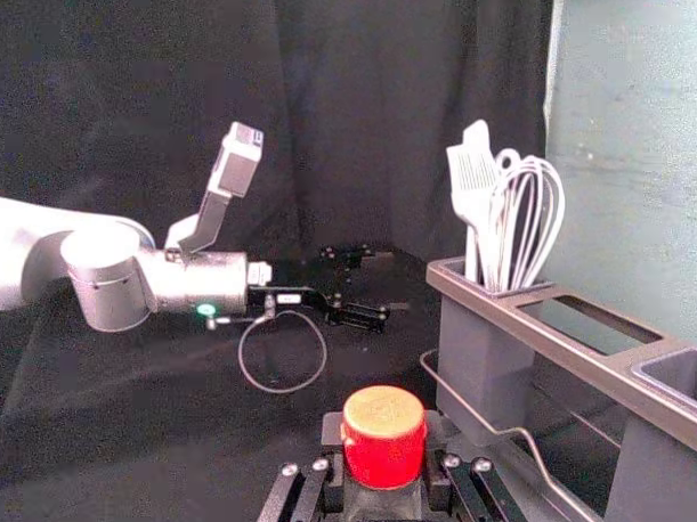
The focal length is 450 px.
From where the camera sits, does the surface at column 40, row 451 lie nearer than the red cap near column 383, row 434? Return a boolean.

False

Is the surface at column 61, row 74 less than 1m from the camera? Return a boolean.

True

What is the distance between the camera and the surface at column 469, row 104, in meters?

0.853m.

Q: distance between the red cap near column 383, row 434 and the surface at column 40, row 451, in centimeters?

38.1cm.

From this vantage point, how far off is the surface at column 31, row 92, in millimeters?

662mm.

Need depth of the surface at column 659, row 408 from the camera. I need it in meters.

0.177m.

